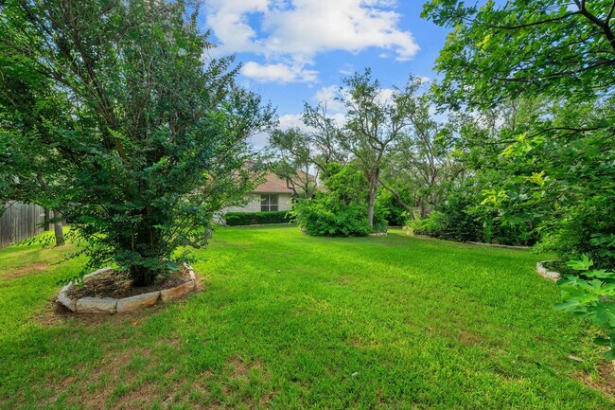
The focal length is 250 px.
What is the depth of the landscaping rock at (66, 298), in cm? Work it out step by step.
Opposite edges: (70, 282), (73, 312)
Real size ≈ 42.6 cm
Apparent size = √((73 − 70)² + (312 − 282)²) = 30 px
Distance from the camera = focal length × real size / apparent size = 250 × 42.6 / 30 = 355.0 cm
